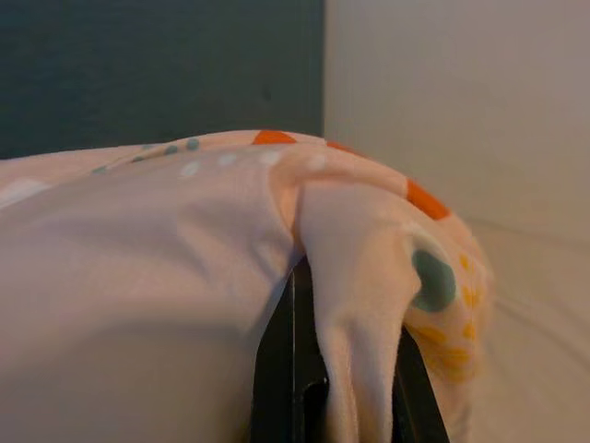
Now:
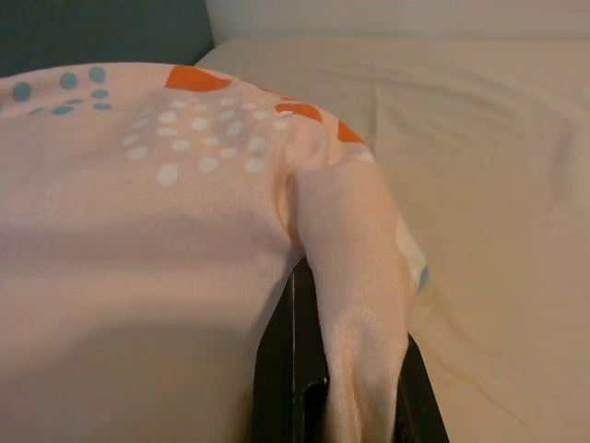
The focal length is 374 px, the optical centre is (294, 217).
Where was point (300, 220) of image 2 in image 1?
moved
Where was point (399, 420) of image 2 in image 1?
on the gripper
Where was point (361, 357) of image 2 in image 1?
moved
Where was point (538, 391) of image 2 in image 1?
out of view
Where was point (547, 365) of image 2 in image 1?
out of view
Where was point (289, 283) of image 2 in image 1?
on the gripper
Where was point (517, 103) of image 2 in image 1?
out of view
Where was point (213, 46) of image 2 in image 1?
hidden
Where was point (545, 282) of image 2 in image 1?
out of view
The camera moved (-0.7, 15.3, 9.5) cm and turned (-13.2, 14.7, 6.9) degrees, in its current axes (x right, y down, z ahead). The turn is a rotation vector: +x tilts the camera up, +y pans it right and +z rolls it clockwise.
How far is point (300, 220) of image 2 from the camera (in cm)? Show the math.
In image 1: it moved, so can't triangulate
Estimated depth ≈ 9.9 cm
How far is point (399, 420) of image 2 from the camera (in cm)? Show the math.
In image 1: it moves with the camera, so can't triangulate
Estimated depth ≈ 5.8 cm
